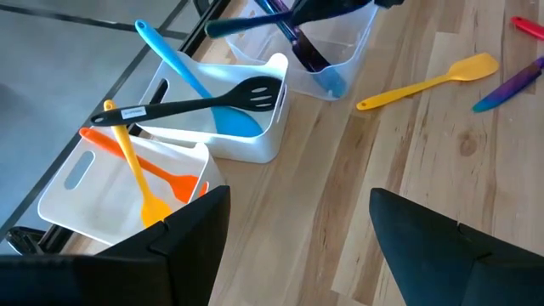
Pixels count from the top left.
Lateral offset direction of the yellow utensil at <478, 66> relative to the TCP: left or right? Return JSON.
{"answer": "right"}
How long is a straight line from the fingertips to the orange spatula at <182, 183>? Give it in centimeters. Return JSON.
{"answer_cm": 28.7}
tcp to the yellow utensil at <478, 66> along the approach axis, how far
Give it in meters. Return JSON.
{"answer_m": 0.318}
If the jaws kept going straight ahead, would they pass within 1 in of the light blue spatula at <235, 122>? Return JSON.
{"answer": false}
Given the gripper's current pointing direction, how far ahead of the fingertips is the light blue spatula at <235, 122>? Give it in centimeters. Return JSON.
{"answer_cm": 28.1}
